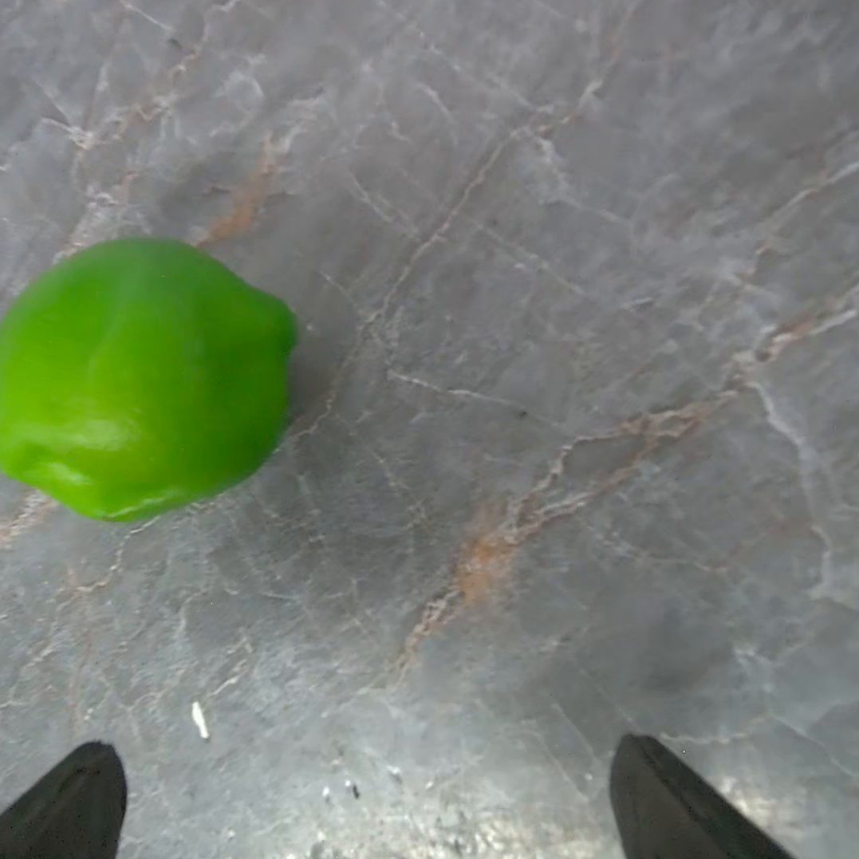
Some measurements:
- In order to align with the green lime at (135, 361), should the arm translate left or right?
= left
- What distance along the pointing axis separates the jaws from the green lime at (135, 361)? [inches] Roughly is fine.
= 1
